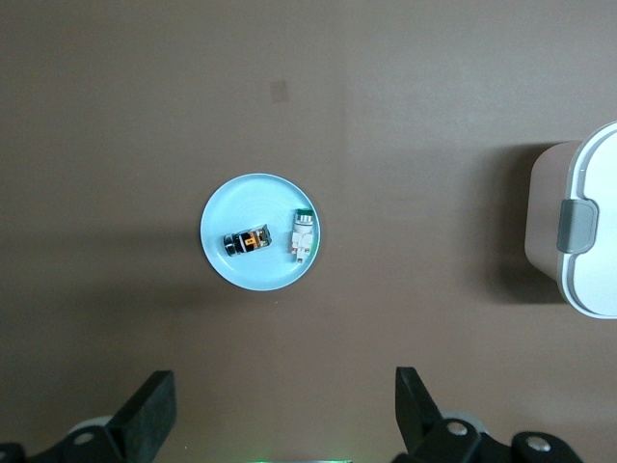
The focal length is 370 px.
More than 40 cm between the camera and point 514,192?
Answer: Yes
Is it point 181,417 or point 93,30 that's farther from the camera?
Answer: point 181,417
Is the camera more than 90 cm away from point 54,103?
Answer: No
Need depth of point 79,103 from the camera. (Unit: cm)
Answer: 55.9
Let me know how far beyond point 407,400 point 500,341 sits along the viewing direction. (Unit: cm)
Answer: 49.8
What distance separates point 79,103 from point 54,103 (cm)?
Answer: 3.8
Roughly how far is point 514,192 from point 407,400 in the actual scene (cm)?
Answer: 54.4
